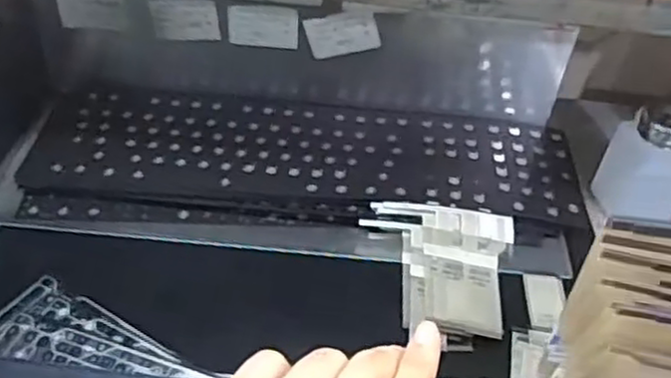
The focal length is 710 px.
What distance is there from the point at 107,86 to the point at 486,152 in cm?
37.2

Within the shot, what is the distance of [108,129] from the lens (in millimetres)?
629

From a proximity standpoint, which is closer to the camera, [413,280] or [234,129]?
[413,280]

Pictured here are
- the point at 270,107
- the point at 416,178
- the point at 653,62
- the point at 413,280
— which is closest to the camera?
the point at 413,280

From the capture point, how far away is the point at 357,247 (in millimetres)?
574

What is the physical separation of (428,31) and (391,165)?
134 mm

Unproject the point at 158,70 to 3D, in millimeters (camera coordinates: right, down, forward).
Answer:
(-182, -122, 726)

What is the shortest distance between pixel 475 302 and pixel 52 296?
0.987 feet

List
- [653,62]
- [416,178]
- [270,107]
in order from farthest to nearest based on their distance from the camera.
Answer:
1. [653,62]
2. [270,107]
3. [416,178]

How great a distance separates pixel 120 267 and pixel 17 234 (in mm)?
97

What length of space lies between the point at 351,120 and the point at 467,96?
4.54 inches

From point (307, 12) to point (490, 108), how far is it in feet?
0.654

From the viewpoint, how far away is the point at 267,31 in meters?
0.626

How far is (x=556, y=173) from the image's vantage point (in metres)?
0.616

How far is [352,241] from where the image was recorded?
0.576m

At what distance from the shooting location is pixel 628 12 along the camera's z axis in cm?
40.2

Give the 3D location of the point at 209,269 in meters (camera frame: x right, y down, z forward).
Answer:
(-0.089, 0.057, 0.503)

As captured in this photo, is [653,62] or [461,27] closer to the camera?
[461,27]

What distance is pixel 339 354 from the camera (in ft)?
1.007

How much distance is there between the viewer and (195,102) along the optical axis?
0.666m

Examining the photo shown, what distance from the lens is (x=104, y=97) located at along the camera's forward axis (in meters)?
0.674

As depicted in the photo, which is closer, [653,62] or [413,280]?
[413,280]

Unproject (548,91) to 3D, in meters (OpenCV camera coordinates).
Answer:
(0.197, -0.090, 0.654)
